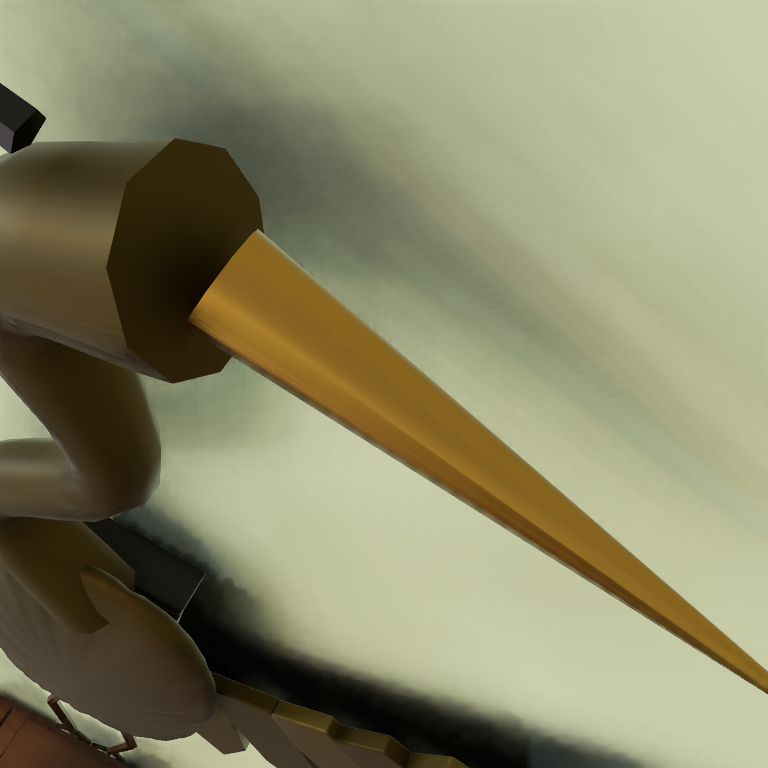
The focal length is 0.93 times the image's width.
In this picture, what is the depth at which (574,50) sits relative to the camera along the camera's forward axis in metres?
0.074

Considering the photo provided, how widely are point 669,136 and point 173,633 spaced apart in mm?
190

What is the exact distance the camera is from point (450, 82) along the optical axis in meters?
0.082

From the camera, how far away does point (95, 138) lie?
11.1cm

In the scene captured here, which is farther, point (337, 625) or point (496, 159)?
point (337, 625)

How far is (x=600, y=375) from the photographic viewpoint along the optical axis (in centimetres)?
10.6

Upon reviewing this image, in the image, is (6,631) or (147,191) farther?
(6,631)

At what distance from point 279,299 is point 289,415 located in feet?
0.236

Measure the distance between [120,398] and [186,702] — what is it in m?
0.178

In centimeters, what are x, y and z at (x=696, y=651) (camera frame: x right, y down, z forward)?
(6.6, 5.7, 15.3)

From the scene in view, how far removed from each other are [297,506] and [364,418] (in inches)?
3.92

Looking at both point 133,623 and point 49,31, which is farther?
point 133,623

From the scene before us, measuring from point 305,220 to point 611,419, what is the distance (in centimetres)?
5.6

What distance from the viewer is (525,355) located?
0.109m

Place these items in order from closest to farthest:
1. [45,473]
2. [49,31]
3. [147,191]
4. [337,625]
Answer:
[147,191] → [49,31] → [45,473] → [337,625]

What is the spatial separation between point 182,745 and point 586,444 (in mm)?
566

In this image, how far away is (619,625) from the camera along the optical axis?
0.157m

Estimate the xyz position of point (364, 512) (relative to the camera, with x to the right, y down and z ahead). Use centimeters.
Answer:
(-0.4, 3.0, 16.6)

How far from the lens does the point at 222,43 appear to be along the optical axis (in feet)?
0.296

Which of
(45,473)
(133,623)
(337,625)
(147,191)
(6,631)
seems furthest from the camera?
(6,631)

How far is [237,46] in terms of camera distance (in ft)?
0.294

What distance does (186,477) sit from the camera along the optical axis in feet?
0.627

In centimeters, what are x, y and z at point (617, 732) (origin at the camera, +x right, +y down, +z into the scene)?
(6.5, 9.8, 20.2)
